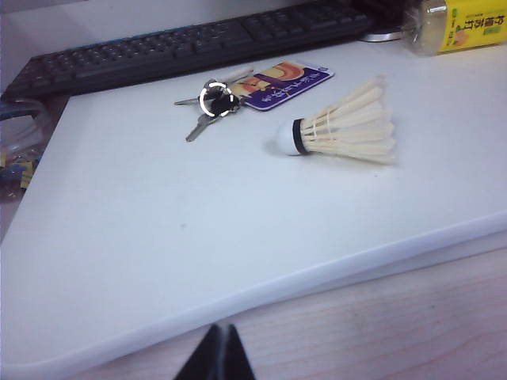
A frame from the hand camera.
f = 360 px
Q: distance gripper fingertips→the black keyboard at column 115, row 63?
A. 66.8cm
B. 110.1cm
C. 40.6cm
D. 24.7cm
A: C.
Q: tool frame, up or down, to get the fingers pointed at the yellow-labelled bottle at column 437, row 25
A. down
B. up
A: B.
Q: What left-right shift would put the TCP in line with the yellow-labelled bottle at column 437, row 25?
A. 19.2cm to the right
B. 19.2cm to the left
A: A.
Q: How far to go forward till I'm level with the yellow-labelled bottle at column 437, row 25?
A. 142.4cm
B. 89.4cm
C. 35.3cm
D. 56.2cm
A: C.
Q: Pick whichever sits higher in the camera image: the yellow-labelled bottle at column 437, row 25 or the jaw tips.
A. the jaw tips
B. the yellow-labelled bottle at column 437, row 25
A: B.
